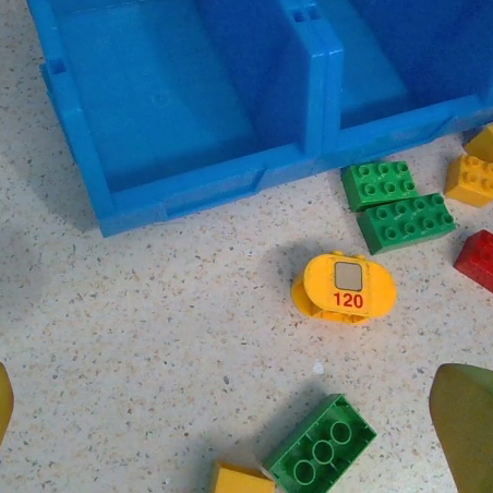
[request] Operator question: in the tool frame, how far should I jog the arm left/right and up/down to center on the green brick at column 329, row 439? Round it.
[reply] Right: 7 centimeters; down: 15 centimeters
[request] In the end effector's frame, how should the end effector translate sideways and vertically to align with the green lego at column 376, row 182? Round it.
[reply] Right: 12 centimeters; down: 4 centimeters
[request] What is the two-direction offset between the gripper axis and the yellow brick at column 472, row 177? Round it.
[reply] Right: 20 centimeters; down: 4 centimeters
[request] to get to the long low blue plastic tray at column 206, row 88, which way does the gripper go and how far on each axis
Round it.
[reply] Left: 1 centimeter; up: 2 centimeters; forward: 31 centimeters
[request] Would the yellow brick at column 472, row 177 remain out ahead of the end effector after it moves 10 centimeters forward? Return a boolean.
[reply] True
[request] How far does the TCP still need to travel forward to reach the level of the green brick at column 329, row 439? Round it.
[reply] 10 centimeters
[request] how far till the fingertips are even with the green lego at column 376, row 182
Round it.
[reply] 24 centimeters
